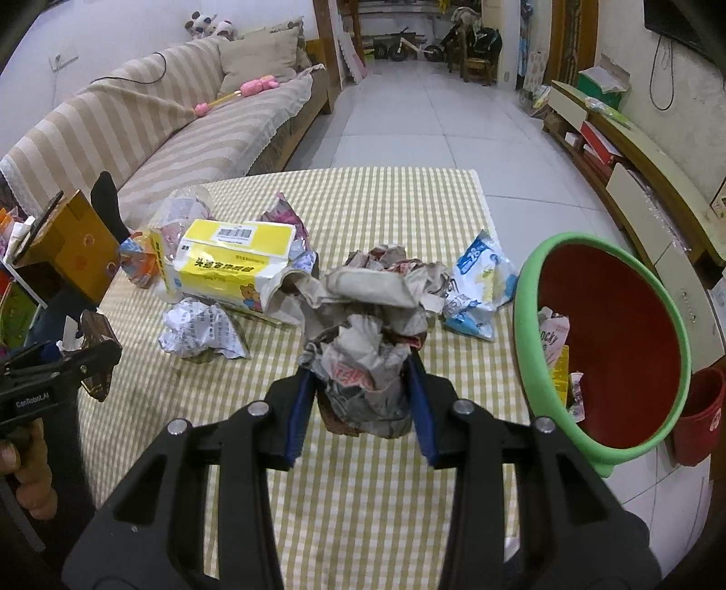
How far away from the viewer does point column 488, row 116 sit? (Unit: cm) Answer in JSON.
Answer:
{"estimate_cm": 155.4}
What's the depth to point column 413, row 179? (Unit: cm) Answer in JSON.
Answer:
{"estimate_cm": 35.7}
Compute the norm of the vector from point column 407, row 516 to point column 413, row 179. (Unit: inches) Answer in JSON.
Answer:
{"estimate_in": 14.7}
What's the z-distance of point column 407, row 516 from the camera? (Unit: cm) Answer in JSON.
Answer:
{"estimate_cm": 14.1}
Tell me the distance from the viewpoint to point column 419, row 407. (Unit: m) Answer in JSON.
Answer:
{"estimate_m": 0.081}
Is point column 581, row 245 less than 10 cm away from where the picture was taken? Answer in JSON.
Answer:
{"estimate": false}
